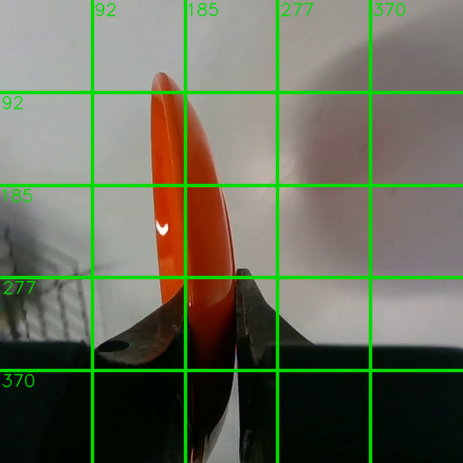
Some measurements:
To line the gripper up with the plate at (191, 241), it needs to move 0.7cm left.
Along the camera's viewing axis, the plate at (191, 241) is 10.5cm out.
